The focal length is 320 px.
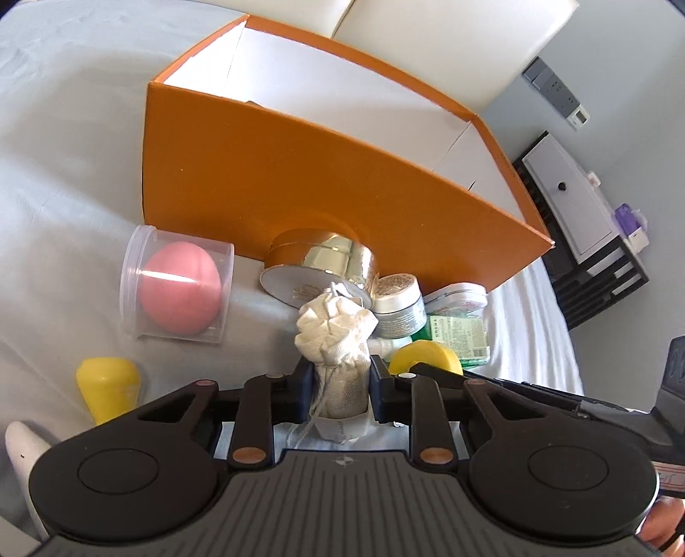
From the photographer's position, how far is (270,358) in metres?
0.19

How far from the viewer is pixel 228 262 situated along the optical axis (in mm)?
158

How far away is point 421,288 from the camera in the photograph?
25.2 centimetres

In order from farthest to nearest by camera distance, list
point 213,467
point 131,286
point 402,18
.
point 402,18
point 131,286
point 213,467

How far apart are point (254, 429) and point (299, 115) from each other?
0.35m

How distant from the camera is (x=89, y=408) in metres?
0.12

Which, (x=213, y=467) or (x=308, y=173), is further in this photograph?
(x=308, y=173)

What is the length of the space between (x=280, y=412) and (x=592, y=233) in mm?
870

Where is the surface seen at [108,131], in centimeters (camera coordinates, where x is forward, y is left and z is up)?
(20.7, 21.9, 14.5)

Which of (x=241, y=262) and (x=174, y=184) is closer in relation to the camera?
(x=174, y=184)

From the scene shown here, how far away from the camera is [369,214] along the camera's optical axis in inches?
7.24

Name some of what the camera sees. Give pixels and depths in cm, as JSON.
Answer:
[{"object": "cloth pouch", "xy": [338, 339], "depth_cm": 12.8}]

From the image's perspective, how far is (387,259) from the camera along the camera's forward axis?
0.22 meters

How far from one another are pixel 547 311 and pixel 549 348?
0.238 feet

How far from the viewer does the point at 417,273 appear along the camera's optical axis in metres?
0.23

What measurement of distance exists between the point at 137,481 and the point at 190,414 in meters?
0.03

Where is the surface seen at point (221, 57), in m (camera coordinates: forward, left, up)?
(0.227, 0.117, 0.219)

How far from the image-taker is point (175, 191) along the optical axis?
162mm
